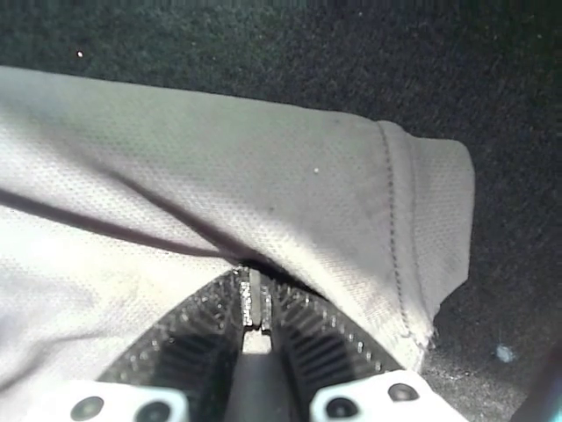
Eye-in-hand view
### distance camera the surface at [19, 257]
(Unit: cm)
13.7 cm

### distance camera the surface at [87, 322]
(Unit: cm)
14.4 cm

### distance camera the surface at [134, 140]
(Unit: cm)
12.8 cm

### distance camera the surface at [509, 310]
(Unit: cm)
15.3 cm

